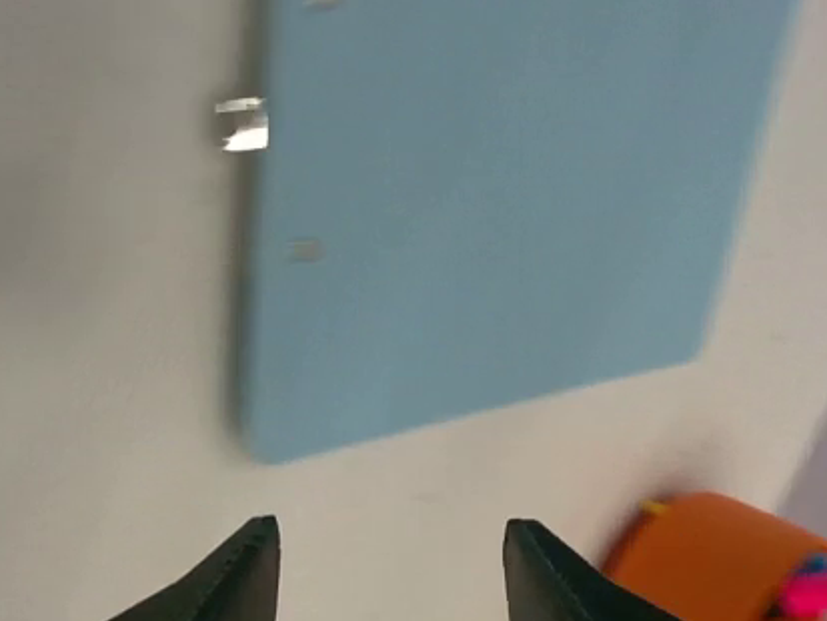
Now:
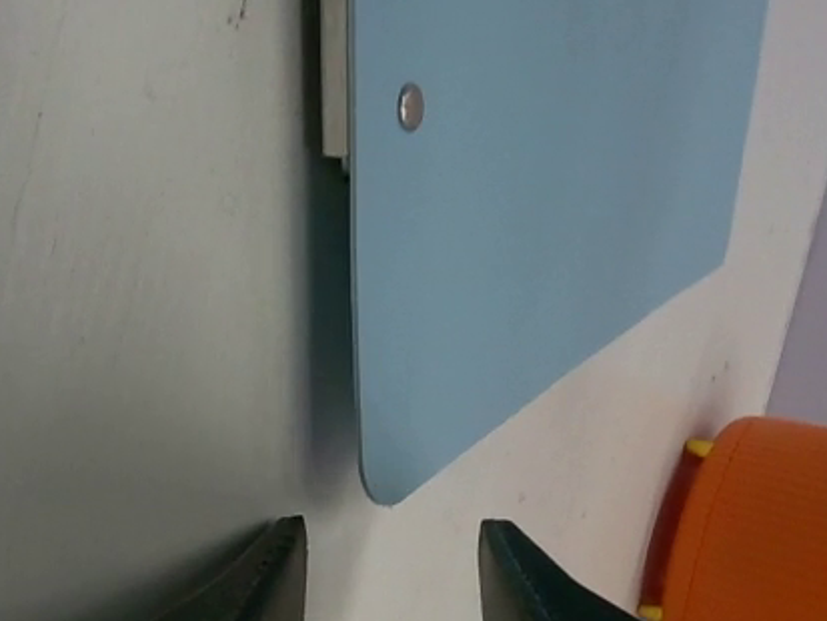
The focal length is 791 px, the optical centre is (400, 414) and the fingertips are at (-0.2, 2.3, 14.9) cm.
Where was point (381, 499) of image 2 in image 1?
[250, 463]
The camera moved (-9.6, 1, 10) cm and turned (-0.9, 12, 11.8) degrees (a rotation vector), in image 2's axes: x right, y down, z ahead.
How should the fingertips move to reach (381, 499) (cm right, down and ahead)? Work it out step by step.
Same point in image 1: (250, 463)
Lens distortion: small
With the camera's turn undone = (250, 463) rotated by (0.9, -12, -11.8) degrees = (83, 503)
Parallax in x = 83 - 381 = -298 px
Pixels from centre = 83 - 400 = -317 px
Depth = (focal length × move right - pixels from centre × move ahead) / parallax = (791 × (-9.6) - (-317) × 10) / (-298) = (-7593.6 - (-3170)) / (-298) = -4423.6 / (-298) = 14.8 cm
Right of the camera = (x - centre x) × depth / focal length = (381 - 400) × 14.8 / 791 = -0.4 cm
Down from the camera = (y - centre y) × depth / focal length = (499 - 414) × 14.8 / 791 = 1.6 cm
From the fingertips = (right, down, depth) - fingertips = (-0.4, 1.6, 14.8) - (-0.2, 2.3, 14.9) = (-0.2, -0.7, -0.1) cm
Would closing now pinch that exact spot? yes
